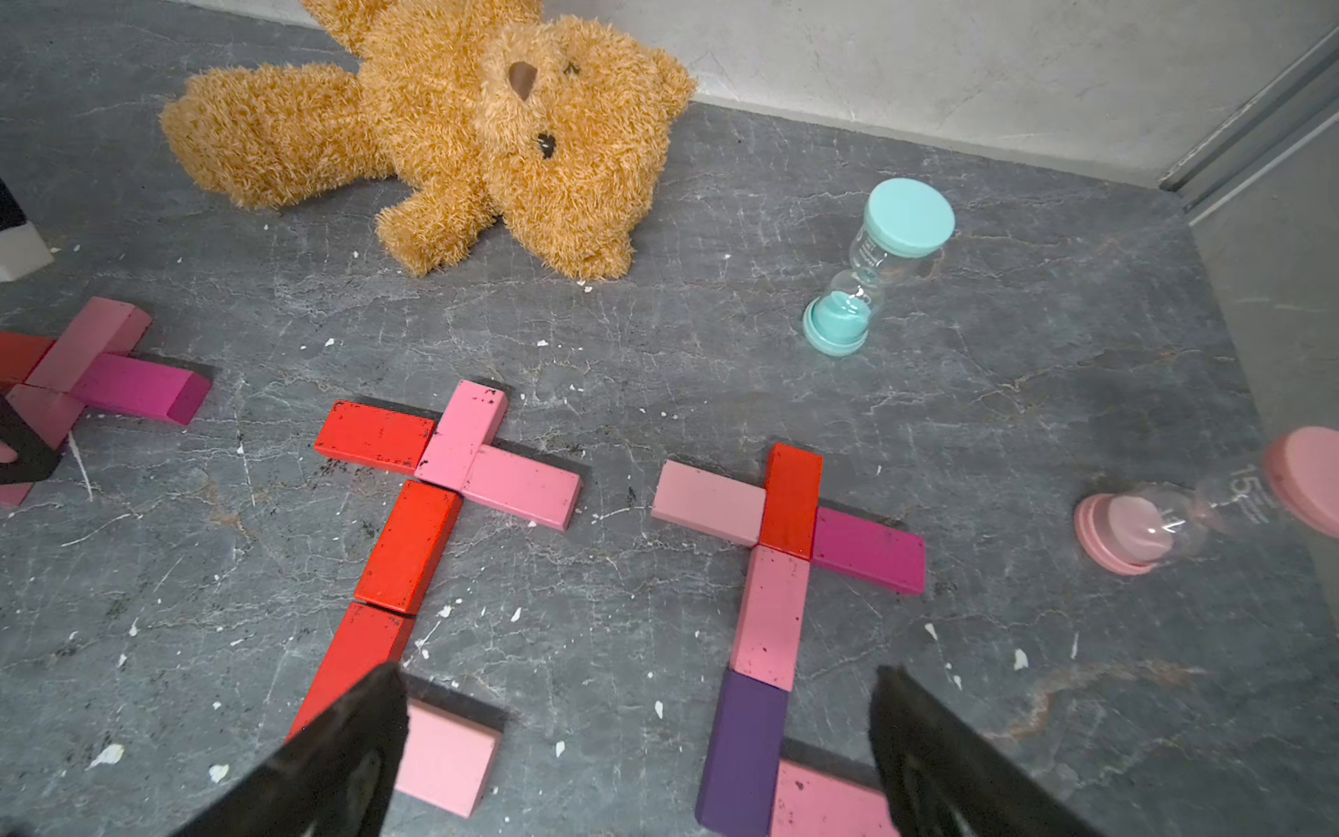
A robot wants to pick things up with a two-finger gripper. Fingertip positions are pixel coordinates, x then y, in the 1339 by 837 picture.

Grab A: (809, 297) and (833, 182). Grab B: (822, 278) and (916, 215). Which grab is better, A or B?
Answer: B

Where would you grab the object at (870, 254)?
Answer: [[831, 226], [937, 288]]

